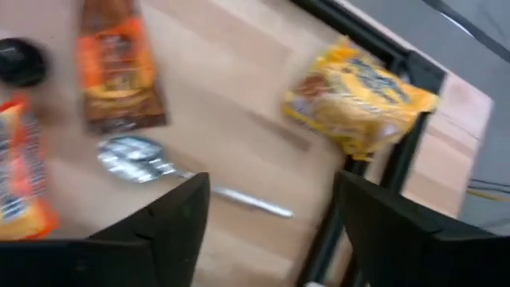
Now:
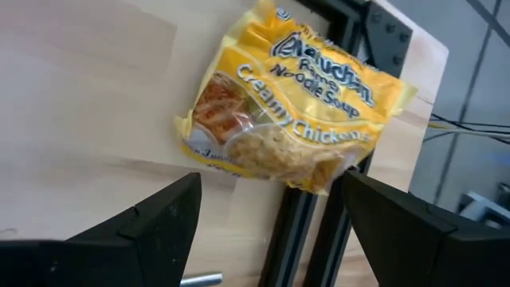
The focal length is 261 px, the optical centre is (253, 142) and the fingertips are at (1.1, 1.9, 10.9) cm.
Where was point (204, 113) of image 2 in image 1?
[301, 89]
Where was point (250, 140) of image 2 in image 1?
[325, 101]
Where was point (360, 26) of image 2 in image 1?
[404, 64]
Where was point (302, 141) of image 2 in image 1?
[356, 107]
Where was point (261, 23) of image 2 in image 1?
[339, 49]
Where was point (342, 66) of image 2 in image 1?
[387, 78]
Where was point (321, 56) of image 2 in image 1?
[374, 70]
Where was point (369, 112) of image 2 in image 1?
[405, 105]
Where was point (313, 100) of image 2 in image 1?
[366, 88]
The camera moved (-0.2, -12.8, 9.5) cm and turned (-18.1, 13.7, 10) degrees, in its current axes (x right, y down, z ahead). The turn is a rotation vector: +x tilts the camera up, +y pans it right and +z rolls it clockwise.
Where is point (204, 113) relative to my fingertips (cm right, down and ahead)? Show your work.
Same point in image 1: (301, 89)
Lens distortion: small
With the camera's turn undone = (301, 89) rotated by (18.1, -13.7, -10) degrees = (221, -8)
Parallax in y = -8 - 113 = -121 px
Pixels from centre = -8 - 142 = -150 px
Depth = (focal length * move down - pixels from centre * move ahead) / parallax = (261 * (-12.8) - (-150) * 9.5) / (-121) = (-3340.8 - (-1425)) / (-121) = -1915.8 / (-121) = 15.8 cm
Right of the camera = (x - centre x) * depth / focal length = (204 - 253) * 15.8 / 261 = -3.0 cm
Down from the camera = (y - centre y) * depth / focal length = (113 - 142) * 15.8 / 261 = -1.8 cm
Offset = (right, down, depth) - fingertips = (-3.0, -1.8, 15.8) - (1.1, 1.9, 10.9) = (-4.1, -3.7, 4.9) cm
Would closing now pinch that exact spot? no
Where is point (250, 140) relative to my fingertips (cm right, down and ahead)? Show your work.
Same point in image 1: (325, 101)
Lens distortion: small
With the camera's turn undone = (325, 101) rotated by (18.1, -13.7, -10) degrees = (249, 4)
Parallax in y = 4 - 140 = -136 px
Pixels from centre = 4 - 142 = -138 px
Depth = (focal length * move down - pixels from centre * move ahead) / parallax = (261 * (-12.8) - (-138) * 9.5) / (-136) = (-3340.8 - (-1311)) / (-136) = -2029.8 / (-136) = 14.9 cm
Right of the camera = (x - centre x) * depth / focal length = (250 - 253) * 14.9 / 261 = -0.2 cm
Down from the camera = (y - centre y) * depth / focal length = (140 - 142) * 14.9 / 261 = -0.1 cm
Offset = (right, down, depth) - fingertips = (-0.2, -0.1, 14.9) - (1.1, 1.9, 10.9) = (-1.3, -2.0, 4.0) cm
Would closing now pinch that exact spot? no
